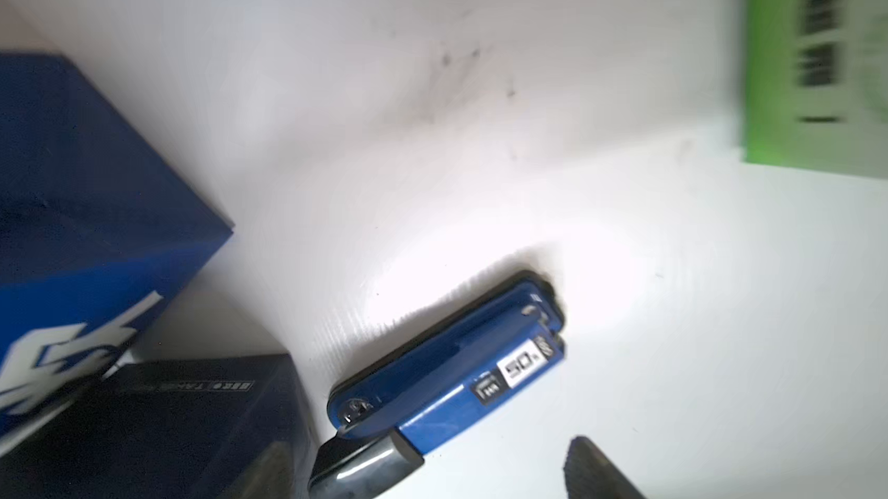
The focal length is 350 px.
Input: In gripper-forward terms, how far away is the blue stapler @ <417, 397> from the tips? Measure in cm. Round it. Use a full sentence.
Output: Looking down the gripper's axis, the fingertips are behind the blue stapler @ <417, 397> by 6 cm.
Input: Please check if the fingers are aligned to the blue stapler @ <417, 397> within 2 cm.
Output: no
